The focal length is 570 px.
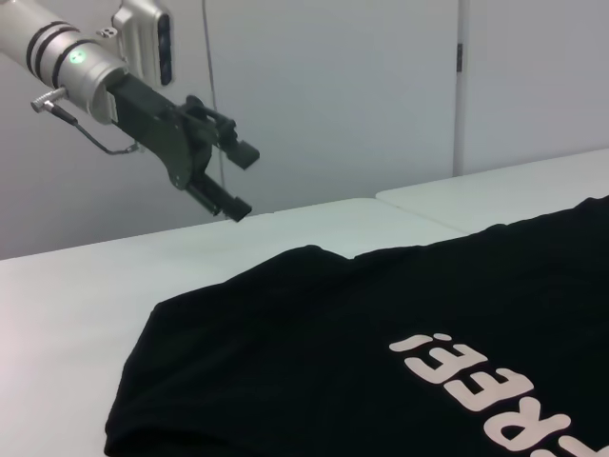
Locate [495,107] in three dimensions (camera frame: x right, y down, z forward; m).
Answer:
(0.307, -0.205, 0.965)

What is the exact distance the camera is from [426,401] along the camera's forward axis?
0.377 metres

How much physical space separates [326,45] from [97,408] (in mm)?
594

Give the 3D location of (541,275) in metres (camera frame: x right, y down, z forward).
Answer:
(0.221, 0.043, 0.555)

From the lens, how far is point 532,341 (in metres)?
0.440

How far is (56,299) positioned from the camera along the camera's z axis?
0.581 meters

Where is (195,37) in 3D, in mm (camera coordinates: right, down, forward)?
(-147, -248, 745)

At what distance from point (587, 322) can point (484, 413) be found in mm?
158

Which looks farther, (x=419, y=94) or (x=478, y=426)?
(x=419, y=94)

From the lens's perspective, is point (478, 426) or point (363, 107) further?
point (363, 107)

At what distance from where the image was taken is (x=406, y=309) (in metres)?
0.500

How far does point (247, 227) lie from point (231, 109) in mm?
163

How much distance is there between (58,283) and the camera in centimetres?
62.3

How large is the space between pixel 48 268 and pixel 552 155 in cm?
84.2

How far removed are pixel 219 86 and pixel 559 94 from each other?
602mm

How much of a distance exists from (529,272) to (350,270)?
172 mm

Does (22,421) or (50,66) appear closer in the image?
(22,421)

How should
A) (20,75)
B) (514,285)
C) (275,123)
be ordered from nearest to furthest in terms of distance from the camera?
1. (514,285)
2. (20,75)
3. (275,123)

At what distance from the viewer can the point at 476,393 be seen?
0.381 meters

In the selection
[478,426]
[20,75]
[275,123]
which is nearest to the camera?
[478,426]

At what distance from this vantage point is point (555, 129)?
1.025m

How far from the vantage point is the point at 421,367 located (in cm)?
41.5

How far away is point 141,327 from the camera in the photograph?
0.509 metres
